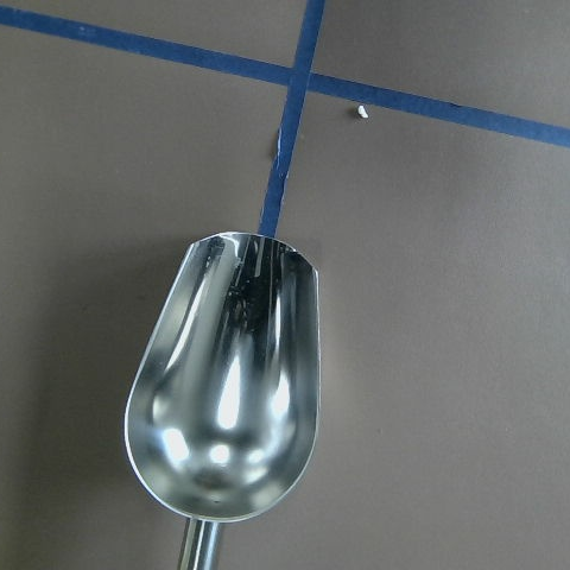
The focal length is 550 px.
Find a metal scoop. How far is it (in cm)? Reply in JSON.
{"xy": [222, 409], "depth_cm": 29.4}
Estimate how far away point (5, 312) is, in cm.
31.6
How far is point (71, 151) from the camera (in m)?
0.310
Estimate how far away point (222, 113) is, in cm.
30.9
